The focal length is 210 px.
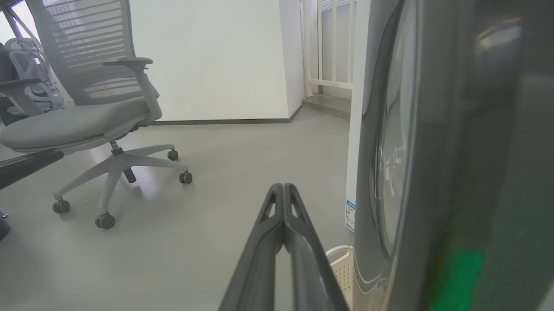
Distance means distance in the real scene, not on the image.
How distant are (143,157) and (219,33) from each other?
1201 mm

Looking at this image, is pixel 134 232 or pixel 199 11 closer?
pixel 134 232

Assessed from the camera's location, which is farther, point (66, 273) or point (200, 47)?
point (200, 47)

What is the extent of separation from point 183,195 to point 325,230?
0.744m

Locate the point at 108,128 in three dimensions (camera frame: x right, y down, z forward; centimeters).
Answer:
(-61.5, -16.5, 77.1)

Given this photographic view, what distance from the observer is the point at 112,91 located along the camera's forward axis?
3.508 feet

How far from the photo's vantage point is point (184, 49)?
5.911 feet

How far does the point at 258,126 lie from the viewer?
200.6cm

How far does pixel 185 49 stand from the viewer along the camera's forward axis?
1800mm

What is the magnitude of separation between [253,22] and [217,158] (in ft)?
3.489

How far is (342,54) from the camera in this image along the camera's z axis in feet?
5.651

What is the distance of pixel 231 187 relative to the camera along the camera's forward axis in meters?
1.126

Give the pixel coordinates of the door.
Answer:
(416, 151)

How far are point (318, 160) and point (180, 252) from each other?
2.858 feet

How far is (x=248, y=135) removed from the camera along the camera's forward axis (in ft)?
5.952

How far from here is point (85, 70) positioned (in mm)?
1029

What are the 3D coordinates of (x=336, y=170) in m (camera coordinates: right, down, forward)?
(0.327, -0.014, 1.145)
